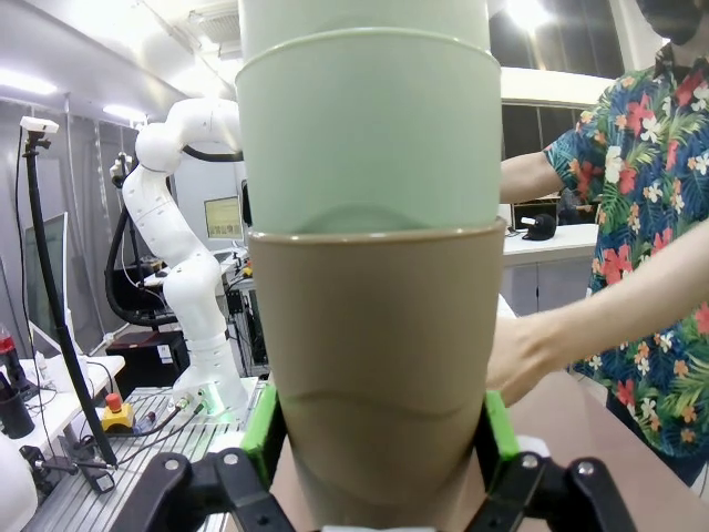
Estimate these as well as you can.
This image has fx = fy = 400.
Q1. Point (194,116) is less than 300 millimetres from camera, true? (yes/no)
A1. No

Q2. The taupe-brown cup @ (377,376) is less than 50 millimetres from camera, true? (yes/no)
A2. No

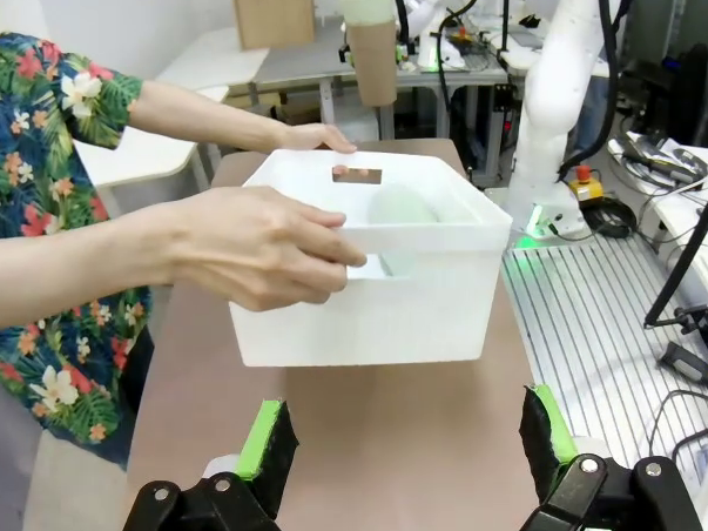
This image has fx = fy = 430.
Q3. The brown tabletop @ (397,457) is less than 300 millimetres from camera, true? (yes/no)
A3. No

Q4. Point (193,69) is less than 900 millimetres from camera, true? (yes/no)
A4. No

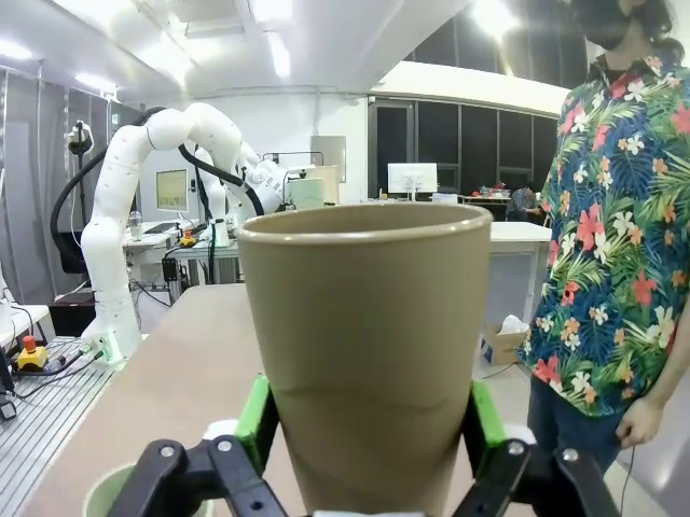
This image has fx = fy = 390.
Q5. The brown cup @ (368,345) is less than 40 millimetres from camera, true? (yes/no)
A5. No

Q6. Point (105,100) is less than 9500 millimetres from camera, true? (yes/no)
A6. Yes

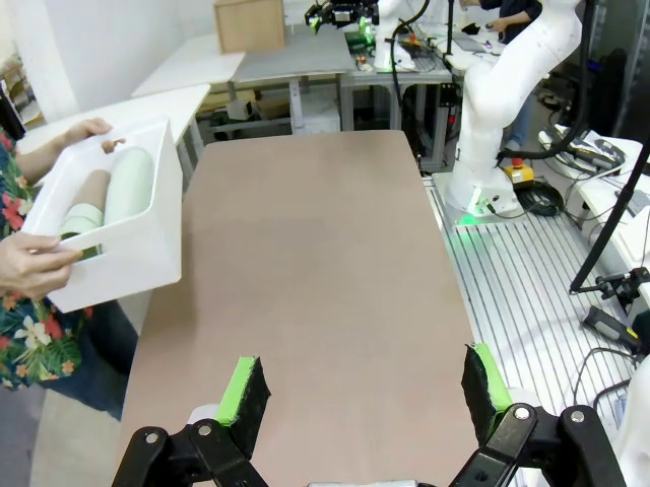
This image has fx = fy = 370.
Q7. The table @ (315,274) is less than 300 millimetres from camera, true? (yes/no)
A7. No

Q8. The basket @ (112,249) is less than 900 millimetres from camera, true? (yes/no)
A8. Yes

